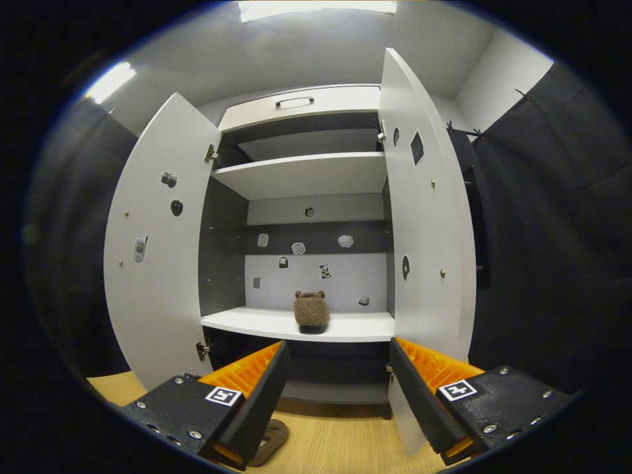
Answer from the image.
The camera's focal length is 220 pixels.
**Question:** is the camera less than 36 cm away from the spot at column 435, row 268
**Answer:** yes

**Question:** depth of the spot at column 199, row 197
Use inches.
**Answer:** 20.3 in.

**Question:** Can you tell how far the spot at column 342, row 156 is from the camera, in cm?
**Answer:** 52.7 cm or so.

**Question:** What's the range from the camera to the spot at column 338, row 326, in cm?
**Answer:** Roughly 50.7 cm.

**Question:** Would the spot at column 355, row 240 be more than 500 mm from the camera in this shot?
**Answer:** yes

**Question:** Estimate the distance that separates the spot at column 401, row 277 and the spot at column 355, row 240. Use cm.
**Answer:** About 41.4 cm.

